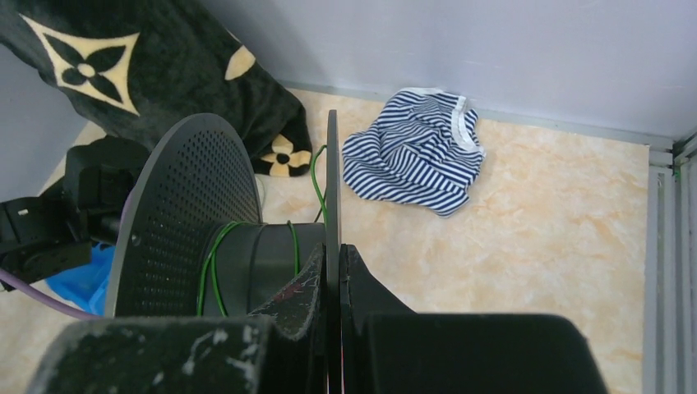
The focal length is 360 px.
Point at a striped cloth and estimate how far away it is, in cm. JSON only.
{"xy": [414, 158], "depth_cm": 57.1}
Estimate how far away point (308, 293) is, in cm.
9.0
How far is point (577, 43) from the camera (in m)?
0.500
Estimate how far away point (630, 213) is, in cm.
53.0
